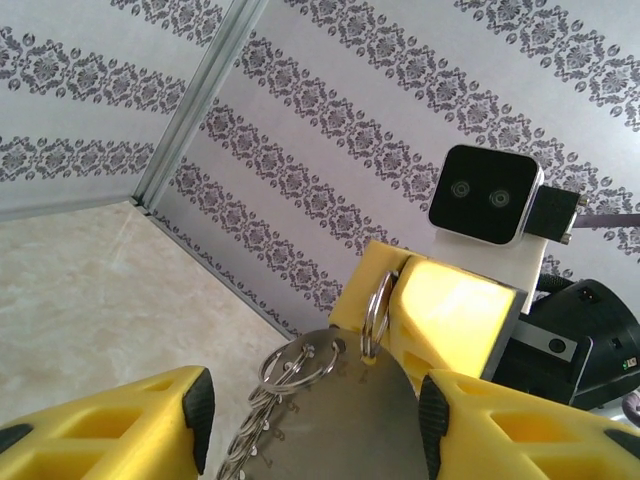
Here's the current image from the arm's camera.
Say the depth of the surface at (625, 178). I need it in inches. About 22.2 in
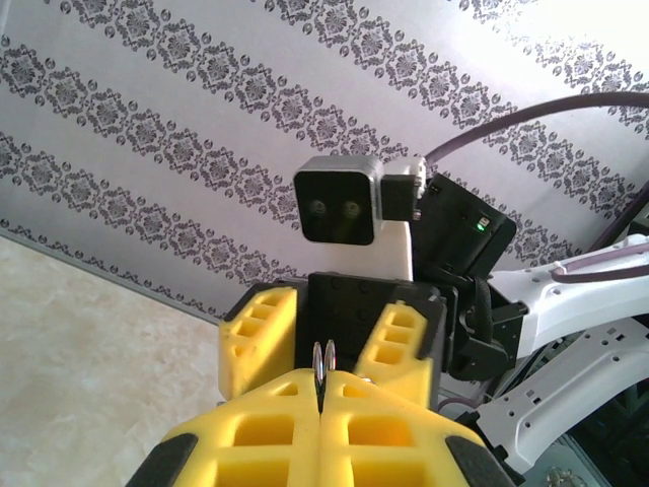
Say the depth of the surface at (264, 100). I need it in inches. About 23.3 in
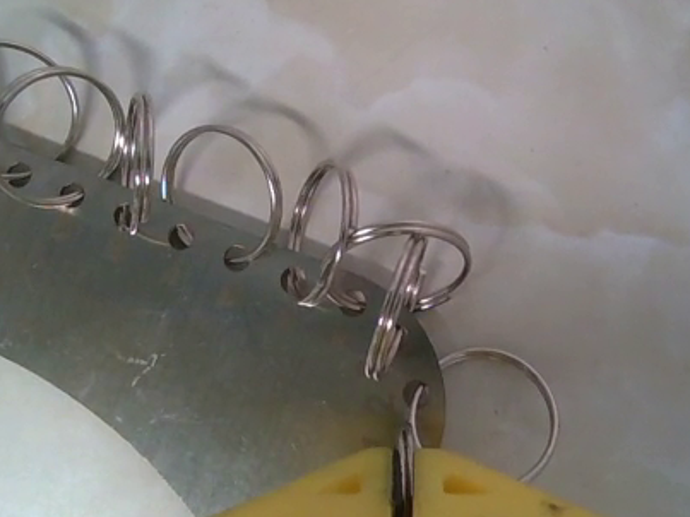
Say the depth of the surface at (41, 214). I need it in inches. About 4.7 in
